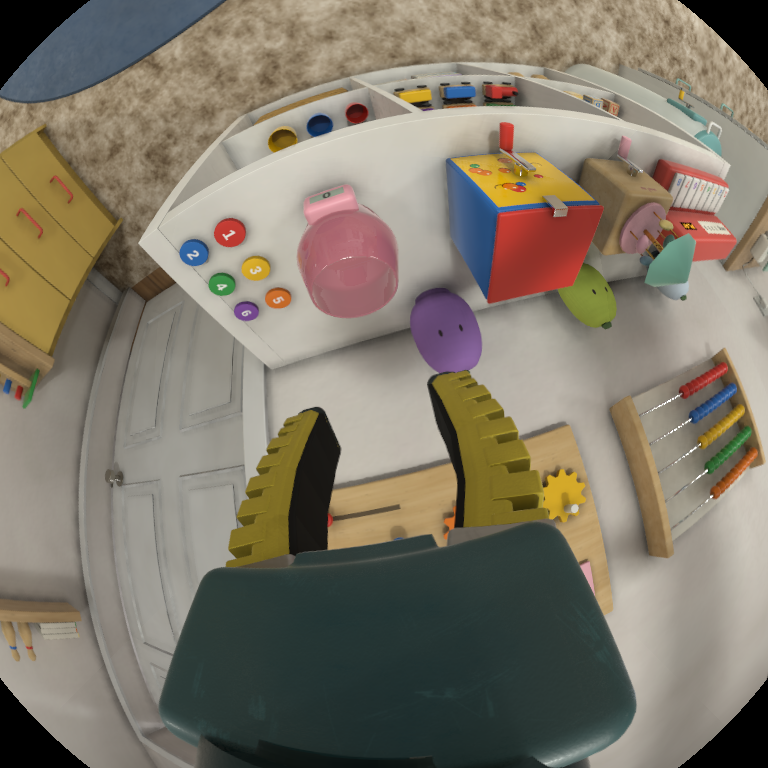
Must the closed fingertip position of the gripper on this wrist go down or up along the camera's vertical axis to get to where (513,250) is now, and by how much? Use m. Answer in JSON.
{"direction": "up", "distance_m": 0.150}

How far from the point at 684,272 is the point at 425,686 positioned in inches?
17.83

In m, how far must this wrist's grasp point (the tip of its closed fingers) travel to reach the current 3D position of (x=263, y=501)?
0.071

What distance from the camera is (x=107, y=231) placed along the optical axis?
2.051 feet

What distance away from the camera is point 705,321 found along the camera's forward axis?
428 mm

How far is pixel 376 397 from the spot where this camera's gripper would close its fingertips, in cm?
39.5

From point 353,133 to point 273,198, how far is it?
11.8 cm

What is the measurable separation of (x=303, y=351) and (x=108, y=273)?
1.301m

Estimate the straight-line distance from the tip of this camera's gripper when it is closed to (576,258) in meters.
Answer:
0.304

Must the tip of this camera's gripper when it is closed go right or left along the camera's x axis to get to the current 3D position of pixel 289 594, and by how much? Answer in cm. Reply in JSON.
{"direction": "left", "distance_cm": 1.6}

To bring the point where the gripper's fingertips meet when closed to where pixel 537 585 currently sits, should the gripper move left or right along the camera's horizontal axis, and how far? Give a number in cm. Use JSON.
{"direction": "right", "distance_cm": 2.4}

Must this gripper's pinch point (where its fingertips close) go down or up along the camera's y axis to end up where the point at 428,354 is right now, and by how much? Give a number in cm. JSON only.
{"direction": "up", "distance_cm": 6.3}

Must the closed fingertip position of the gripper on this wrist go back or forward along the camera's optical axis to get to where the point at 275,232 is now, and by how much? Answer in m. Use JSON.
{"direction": "forward", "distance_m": 0.179}

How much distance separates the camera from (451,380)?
124 mm

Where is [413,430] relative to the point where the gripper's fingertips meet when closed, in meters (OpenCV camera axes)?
(0.052, 0.062, 0.357)

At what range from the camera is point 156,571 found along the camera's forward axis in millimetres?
572

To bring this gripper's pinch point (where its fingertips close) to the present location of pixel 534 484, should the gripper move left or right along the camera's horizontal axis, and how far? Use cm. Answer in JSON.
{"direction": "right", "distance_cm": 3.7}

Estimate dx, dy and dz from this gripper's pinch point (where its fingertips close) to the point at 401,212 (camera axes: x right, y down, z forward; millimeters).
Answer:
(24, -240, 193)

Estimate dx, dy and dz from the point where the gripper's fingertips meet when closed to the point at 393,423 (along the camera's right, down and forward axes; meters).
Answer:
(0.018, 0.051, 0.369)

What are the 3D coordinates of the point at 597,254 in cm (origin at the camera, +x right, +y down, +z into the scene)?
(43.5, -26.4, 44.2)
